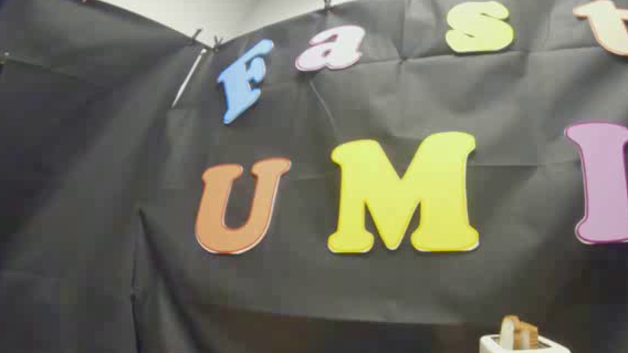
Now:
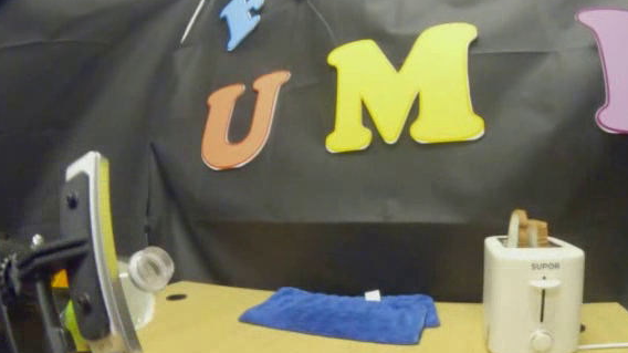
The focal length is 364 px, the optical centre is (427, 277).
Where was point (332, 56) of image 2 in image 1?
[336, 153]
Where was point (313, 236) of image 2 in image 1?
[313, 327]
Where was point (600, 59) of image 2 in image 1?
[582, 174]
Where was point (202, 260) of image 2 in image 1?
[190, 336]
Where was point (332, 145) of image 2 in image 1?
[334, 245]
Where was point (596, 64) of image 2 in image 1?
[578, 179]
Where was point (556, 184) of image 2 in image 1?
[541, 289]
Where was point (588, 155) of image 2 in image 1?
[568, 263]
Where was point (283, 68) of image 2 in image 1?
[284, 155]
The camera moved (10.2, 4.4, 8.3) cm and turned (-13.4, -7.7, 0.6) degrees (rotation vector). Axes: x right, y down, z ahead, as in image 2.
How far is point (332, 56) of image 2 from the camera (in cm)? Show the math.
Match in image 1: (336, 153)
Lens distortion: too large to triangulate
Estimated depth ≈ 73.2 cm
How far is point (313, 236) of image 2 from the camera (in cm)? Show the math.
Match in image 1: (313, 327)
Lens distortion: too large to triangulate
Estimated depth ≈ 81.3 cm
